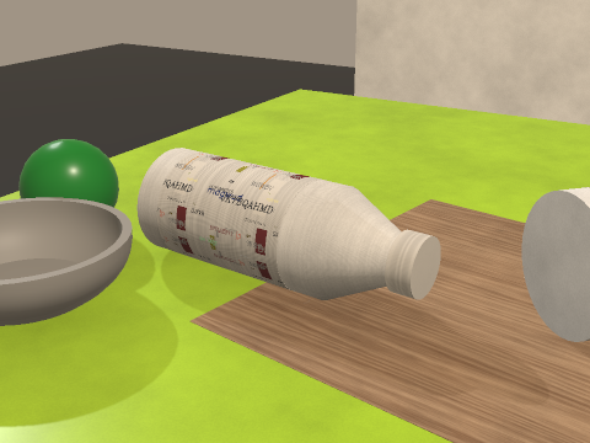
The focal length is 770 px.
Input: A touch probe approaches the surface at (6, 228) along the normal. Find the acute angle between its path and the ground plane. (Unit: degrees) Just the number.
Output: 24
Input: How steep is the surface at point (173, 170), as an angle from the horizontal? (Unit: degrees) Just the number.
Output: 34
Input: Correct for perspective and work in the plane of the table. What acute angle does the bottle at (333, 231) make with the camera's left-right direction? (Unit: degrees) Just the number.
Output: 36
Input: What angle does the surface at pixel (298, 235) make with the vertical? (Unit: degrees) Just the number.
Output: 24
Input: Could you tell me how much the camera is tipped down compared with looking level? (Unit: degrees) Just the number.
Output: 22
